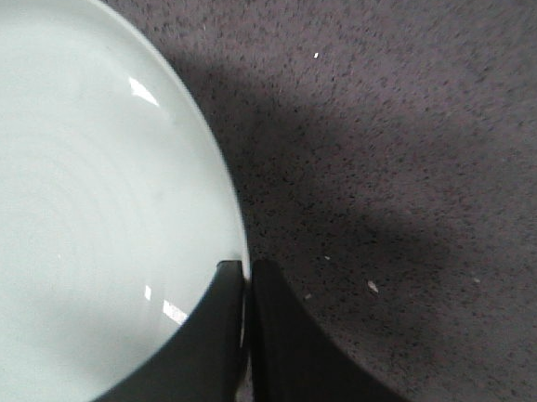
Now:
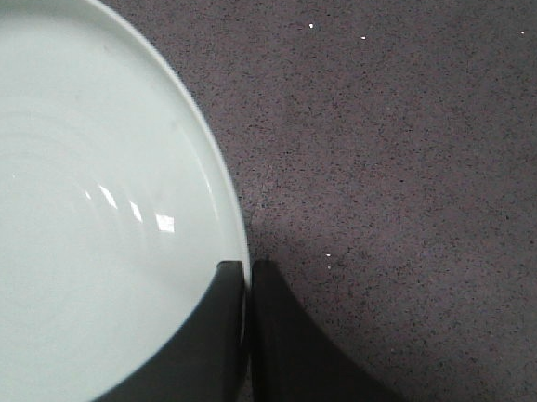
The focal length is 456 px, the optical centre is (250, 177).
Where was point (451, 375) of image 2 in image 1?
out of view
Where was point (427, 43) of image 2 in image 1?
[411, 59]
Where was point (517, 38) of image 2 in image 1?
out of view
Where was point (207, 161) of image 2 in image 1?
moved
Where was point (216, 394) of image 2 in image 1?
on the gripper
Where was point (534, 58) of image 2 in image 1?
out of view
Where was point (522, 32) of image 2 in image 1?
out of view
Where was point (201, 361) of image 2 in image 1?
on the gripper
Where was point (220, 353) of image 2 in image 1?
on the gripper
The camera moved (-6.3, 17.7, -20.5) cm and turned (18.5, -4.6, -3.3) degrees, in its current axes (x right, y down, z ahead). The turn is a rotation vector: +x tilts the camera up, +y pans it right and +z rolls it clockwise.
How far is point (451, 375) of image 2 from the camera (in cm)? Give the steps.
Same point in image 1: out of view, so can't triangulate
Depth by eye: about 35.4 cm
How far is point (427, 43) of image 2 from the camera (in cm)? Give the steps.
Same point in image 1: (411, 59)
Lens distortion: small
Corrected for the turn = (411, 59) rotated by (-18.5, 4.6, 3.3) degrees = (451, 218)
Shift in y = 218 - 43 = 175 px
Pixels from centre = 218 - 177 = 41 px
Depth = (focal length * move down - pixels from centre * move ahead) / shift = (456 * 17.7 - 41 * (-20.5)) / 175 = (8071.2 - (-840.5)) / 175 = 8911.7 / 175 = 50.9 cm
